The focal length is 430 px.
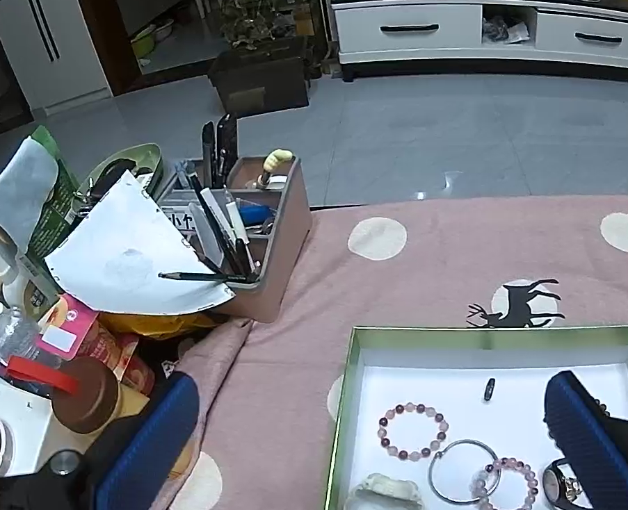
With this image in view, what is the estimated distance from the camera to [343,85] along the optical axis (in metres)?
1.766

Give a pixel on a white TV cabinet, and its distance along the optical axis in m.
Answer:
(529, 35), 1.476 m

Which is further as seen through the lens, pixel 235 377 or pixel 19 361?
pixel 235 377

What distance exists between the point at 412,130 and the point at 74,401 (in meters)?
1.396

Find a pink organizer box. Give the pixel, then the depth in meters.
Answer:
[266,229], 0.470 meters

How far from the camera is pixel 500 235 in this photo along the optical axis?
479mm

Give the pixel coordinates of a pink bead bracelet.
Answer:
(505, 488)

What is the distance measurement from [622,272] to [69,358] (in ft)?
1.903

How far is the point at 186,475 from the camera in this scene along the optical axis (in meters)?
0.357

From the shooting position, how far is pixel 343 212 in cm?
55.5

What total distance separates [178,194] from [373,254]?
0.789ft

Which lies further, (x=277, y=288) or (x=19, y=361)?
(x=277, y=288)

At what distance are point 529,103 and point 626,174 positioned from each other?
52.2cm

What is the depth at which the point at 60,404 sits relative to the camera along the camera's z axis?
27.5cm

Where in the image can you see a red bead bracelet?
(412, 431)

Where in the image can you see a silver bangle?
[463,462]

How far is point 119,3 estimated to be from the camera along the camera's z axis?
7.588 ft

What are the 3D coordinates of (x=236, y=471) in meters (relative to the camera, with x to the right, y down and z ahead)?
(-0.077, 0.198, 0.355)

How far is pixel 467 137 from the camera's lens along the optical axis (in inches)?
53.85

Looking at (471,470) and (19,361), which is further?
(471,470)

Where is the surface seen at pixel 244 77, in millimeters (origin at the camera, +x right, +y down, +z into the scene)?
(-294, -708, 1604)

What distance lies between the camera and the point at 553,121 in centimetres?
136.2
